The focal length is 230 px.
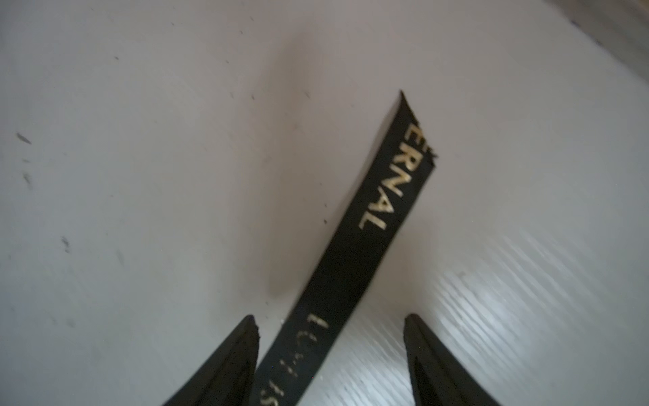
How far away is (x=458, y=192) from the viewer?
94mm

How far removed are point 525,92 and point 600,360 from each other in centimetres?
10.0

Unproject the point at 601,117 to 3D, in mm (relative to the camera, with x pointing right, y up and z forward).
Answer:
(101, 28, 85)

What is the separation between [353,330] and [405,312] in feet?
0.080

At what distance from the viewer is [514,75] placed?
9.0cm

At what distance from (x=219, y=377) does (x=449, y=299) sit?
0.285 ft

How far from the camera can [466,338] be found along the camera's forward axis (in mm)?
94

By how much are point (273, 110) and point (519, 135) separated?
105mm

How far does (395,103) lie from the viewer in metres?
0.099

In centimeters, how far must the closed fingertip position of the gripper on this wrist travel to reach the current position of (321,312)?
1.1

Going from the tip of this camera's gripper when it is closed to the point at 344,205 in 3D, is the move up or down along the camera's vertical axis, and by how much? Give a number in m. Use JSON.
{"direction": "up", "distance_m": 0.047}

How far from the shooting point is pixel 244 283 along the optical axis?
0.368 feet

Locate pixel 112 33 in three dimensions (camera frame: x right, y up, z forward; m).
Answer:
(-0.122, 0.085, 0.126)

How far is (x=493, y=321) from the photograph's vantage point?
9.2cm

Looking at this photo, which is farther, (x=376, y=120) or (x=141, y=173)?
(x=141, y=173)

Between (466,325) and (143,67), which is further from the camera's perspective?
(143,67)

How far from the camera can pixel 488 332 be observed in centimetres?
9.3

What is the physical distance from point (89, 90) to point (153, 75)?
0.143 feet

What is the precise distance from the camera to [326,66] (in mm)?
104

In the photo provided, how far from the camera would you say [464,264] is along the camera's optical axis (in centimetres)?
9.4

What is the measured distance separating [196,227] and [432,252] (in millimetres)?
114

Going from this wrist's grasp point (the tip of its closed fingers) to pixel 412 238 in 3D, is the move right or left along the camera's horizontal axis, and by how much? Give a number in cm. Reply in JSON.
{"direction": "right", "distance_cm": 3.6}

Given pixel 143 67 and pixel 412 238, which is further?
pixel 143 67

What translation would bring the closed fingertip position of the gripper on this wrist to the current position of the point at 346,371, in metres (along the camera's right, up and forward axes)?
(0.007, -0.024, 0.009)

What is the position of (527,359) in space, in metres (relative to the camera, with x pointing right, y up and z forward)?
(0.077, -0.060, 0.090)
